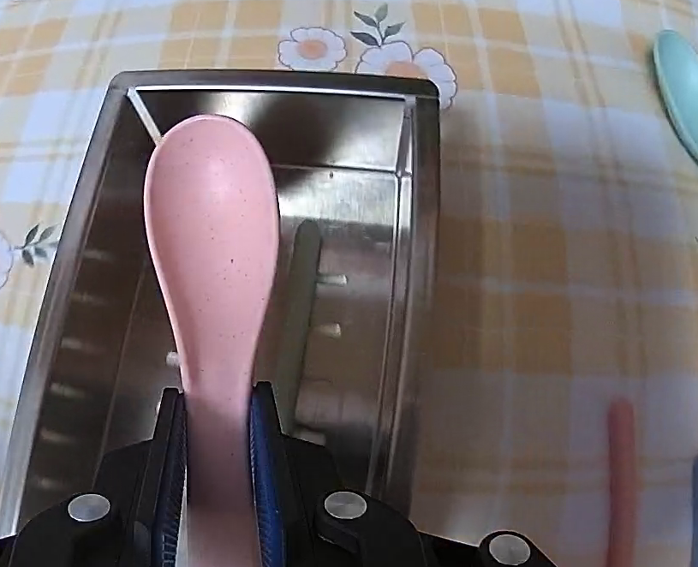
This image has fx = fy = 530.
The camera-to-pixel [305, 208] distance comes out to 169 mm.
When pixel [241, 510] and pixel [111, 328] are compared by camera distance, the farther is pixel [111, 328].
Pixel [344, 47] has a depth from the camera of 195 mm.
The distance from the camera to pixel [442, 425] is 150 mm.
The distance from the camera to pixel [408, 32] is 199 mm.
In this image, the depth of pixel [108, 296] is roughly 139 mm.
